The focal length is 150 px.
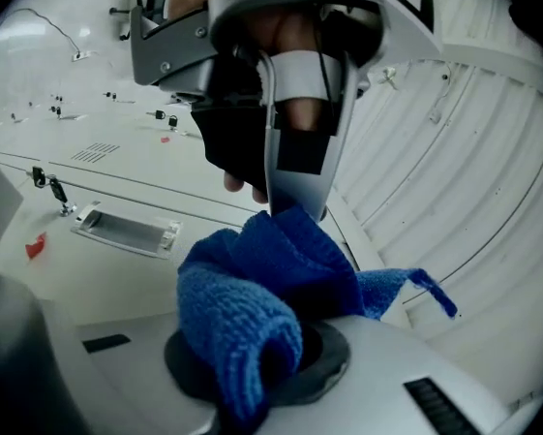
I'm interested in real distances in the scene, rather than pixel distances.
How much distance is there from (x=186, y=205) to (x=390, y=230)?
1343 mm

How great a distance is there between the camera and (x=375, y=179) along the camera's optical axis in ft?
4.017

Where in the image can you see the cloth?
(243,312)

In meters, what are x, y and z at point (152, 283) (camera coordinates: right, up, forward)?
(-0.086, -0.048, 0.081)

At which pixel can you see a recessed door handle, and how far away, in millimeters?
(127,230), 96 millimeters

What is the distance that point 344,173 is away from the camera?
163.0 cm

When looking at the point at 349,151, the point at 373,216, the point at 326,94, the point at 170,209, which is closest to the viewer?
the point at 326,94

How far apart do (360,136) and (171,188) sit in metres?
1.997

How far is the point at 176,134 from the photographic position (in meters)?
0.270

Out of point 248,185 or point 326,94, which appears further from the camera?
point 248,185

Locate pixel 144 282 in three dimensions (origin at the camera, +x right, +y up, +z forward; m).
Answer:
(-0.091, -0.047, 0.079)

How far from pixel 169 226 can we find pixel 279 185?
115 mm

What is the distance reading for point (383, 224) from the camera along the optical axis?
1.060m

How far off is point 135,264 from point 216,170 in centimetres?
18.4

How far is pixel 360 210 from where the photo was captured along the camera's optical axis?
4.309 feet

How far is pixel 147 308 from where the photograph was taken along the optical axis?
6.9 centimetres

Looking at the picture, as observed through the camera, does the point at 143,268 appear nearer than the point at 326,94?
No

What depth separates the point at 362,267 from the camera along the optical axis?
0.928 metres

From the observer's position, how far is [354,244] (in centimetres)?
106.0
